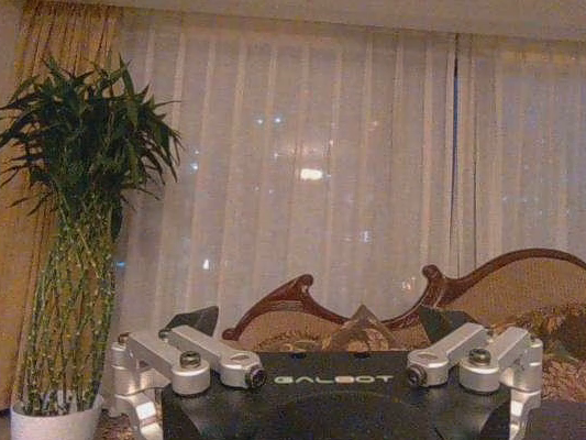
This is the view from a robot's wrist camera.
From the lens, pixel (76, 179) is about 1.665 meters away.
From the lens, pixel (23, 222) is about 2.409 meters away.
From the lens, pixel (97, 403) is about 1.833 meters away.
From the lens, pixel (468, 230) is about 2.612 meters away.
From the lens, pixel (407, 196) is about 2.605 meters away.
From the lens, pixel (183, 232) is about 2.579 meters away.
